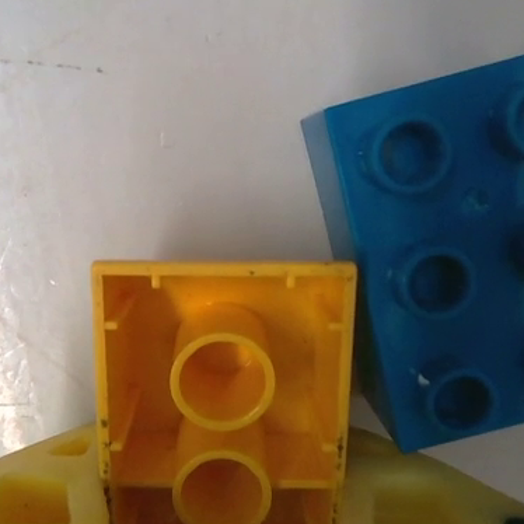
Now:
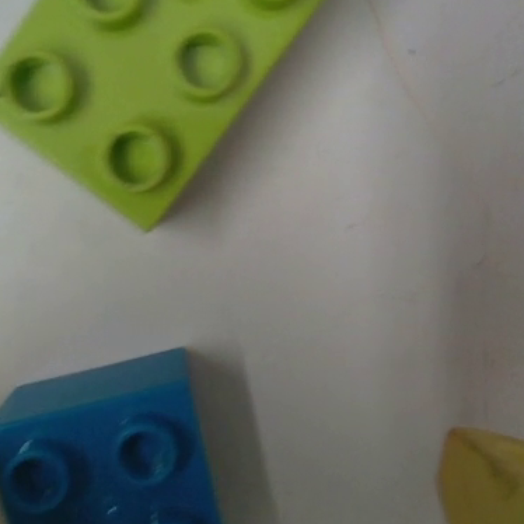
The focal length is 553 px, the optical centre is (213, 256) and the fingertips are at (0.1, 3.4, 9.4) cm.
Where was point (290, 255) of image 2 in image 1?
out of view
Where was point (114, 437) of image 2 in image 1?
[511, 95]
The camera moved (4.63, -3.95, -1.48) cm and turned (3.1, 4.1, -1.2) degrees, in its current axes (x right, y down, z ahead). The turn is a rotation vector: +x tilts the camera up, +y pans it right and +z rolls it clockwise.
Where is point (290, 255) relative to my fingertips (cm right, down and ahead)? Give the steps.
Same point in image 1: out of view, so can't triangulate
Estimated depth ≈ 10.0 cm
Right of the camera = (x - centre x) * depth / focal length = (290 - 213) * 10.0 / 553 = 1.4 cm
Down from the camera = (y - centre y) * depth / focal length = (255 - 256) * 10.0 / 553 = 0.0 cm
Offset = (right, down, depth) - fingertips = (1.4, 0.0, 10.0) - (0.1, 3.4, 9.4) = (1.3, -3.4, 0.6) cm
If I closed now, would that point be between the fingertips? no
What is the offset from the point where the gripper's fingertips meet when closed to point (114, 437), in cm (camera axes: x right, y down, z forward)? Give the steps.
Same point in image 1: (511, 95)
Lens distortion: small
Without the rotation = (511, 95) rotated by (-3.1, -4.1, 1.2) degrees = (461, 137)
Disparity in x = 461 - 114 = 347 px
Pixels from centre = 461 - 213 = 248 px
Depth = (focal length * move right - pixels from centre * move ahead) / disparity = (553 * 4.63 - 248 * (-1.48)) / 347 = (2560.39 - (-367.04)) / 347 = 2927.43 / 347 = 8.4 cm
Right of the camera = (x - centre x) * depth / focal length = (114 - 213) * 8.4 / 553 = -1.5 cm
Down from the camera = (y - centre y) * depth / focal length = (437 - 256) * 8.4 / 553 = 2.7 cm
Offset = (right, down, depth) - fingertips = (-1.5, 2.7, 8.4) - (0.1, 3.4, 9.4) = (-1.6, -0.7, -1.0) cm
If I closed now, would that point be between the fingertips? yes
